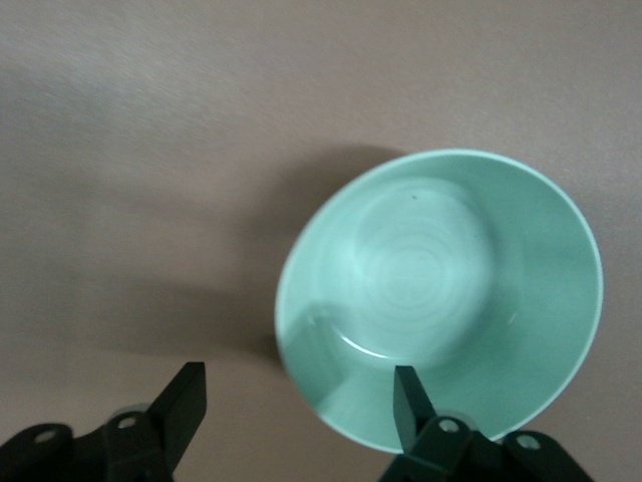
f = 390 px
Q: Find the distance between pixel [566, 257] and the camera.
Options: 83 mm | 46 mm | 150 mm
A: 150 mm
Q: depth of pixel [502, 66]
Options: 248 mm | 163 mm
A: 163 mm
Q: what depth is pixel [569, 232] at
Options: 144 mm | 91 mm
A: 144 mm
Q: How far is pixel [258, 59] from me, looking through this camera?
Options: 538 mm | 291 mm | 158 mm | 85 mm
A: 158 mm
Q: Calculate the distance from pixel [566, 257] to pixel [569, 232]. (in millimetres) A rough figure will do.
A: 12 mm
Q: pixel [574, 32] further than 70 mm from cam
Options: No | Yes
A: Yes
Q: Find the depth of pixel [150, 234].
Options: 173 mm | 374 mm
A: 173 mm
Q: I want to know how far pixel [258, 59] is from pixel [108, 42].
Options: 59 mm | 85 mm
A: 59 mm
